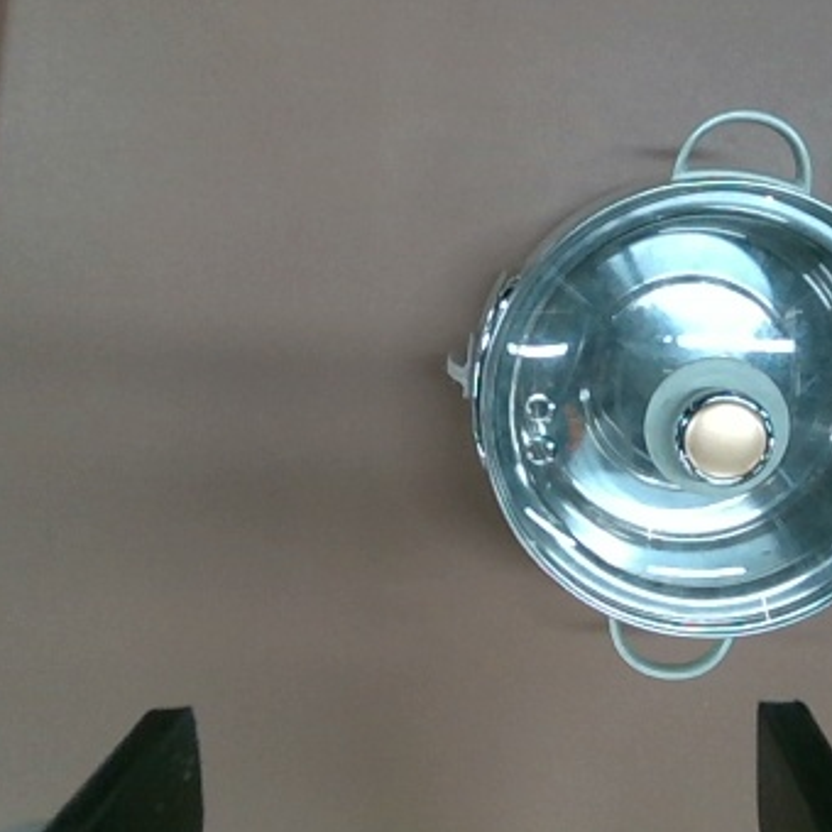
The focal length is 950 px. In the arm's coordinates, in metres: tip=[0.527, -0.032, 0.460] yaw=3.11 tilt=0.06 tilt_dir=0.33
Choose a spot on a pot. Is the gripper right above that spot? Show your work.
Pot: at (708, 385)
Where the gripper would land: (554, 390)
Offset right in the image ≈ 0.077 m
Offset up in the image ≈ 0.014 m
Image right, in the arm's axes = (cos(yaw), sin(yaw)) = (cos(3.11), sin(3.11)) = (-1.000, 0.032)
Image up, in the arm's axes = (-sin(yaw), cos(yaw)) = (-0.032, -1.000)
Move = offset right × image right + offset up × image up = 0.077 × (-1.000, 0.032) + 0.014 × (-0.032, -1.000) = (-0.077, -0.012) m
Target = tip + move = (0.527, -0.032) + (-0.077, -0.012) = (0.450, -0.044) m
Distance to move = √((-0.077)² + (-0.012)²) = 0.078 m
Lined up (within 0.02 m)? 0.078 ≥ 0.02, so no
